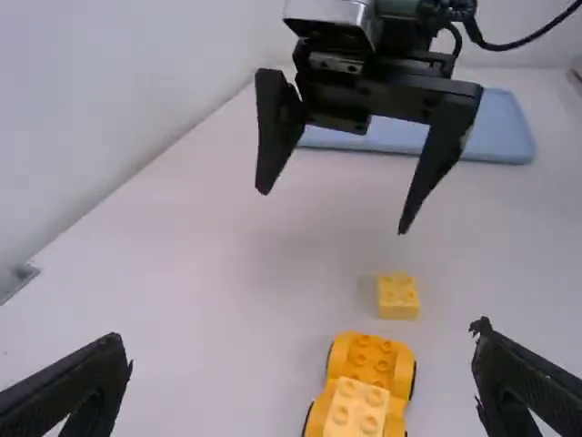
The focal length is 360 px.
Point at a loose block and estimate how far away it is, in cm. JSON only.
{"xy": [399, 297], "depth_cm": 29.5}
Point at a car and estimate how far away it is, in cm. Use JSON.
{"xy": [372, 358], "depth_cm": 24.8}
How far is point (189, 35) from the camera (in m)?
0.63
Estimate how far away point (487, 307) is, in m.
0.30
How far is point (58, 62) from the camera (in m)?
0.42
